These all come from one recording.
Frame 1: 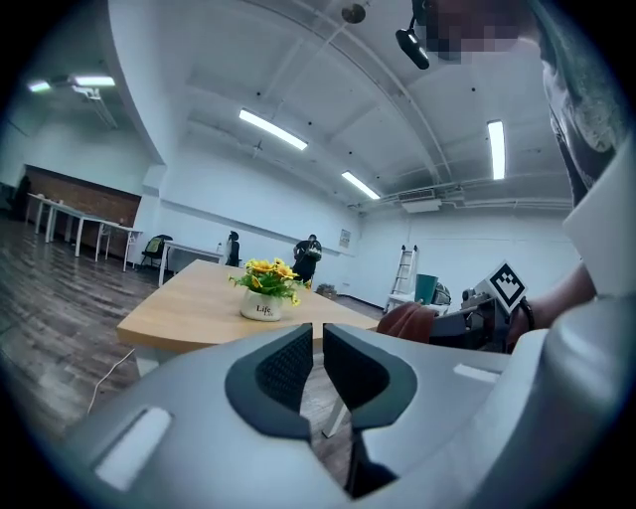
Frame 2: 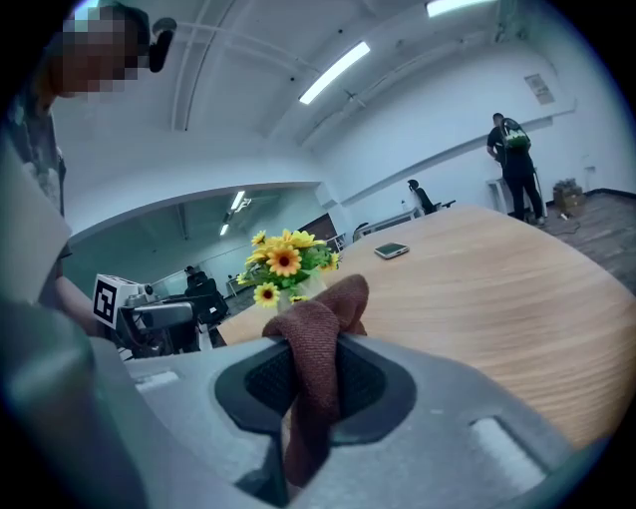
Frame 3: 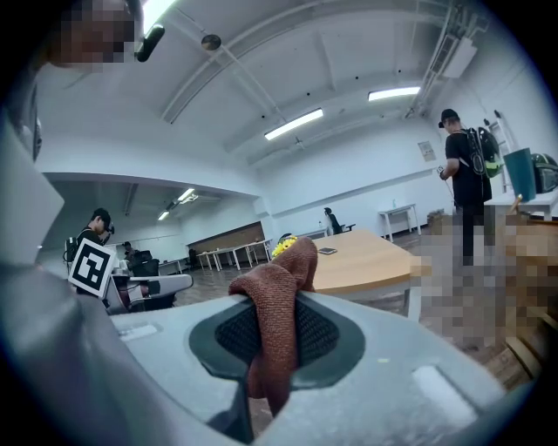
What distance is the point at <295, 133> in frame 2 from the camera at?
Around 2.93 m.
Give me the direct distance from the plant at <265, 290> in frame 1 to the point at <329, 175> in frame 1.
Roughly 4.03 m in a straight line.
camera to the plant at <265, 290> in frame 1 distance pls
Depth: 0.39 m.
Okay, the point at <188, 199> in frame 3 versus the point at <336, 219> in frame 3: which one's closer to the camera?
The nearer one is the point at <336, 219> in frame 3.
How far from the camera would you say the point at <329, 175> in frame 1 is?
It's about 3.78 m away.
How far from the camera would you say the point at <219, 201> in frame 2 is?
That's 4.24 m.
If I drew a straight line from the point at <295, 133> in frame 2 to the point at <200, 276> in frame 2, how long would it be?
Roughly 3.54 m in a straight line.
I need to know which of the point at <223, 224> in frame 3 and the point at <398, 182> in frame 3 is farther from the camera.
The point at <223, 224> in frame 3, I'd say.
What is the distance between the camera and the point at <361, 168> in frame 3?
It's roughly 2.97 m from the lens.
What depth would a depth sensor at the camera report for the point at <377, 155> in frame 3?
That's 2.73 m.
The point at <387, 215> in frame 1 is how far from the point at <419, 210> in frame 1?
It comes to 1.10 m.
